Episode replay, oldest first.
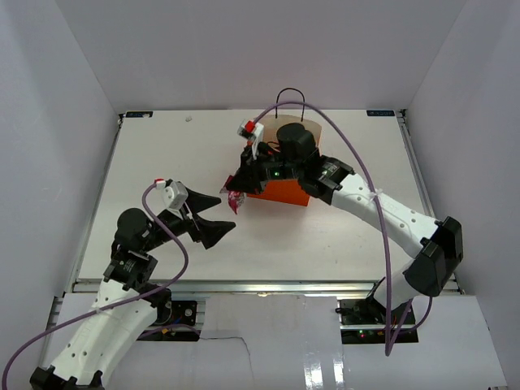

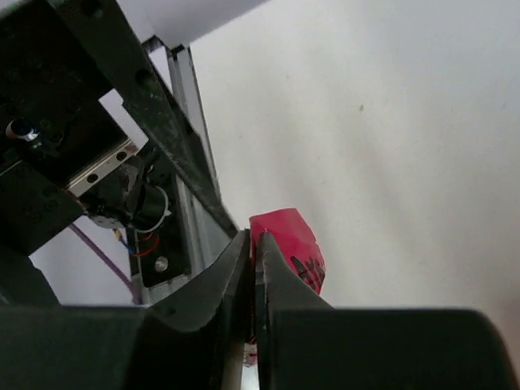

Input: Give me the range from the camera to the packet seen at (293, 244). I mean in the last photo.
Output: It's 0.152 m away.
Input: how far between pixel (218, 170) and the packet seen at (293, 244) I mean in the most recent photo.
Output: About 0.389 m, straight-line.
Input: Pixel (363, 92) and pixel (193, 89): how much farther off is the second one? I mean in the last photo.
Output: It's 0.127 m deeper.
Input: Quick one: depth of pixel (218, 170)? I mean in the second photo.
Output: 0.531 m from the camera.
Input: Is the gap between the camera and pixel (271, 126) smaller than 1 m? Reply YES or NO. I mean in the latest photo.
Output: YES
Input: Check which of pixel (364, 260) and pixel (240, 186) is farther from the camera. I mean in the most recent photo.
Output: It's pixel (240, 186).
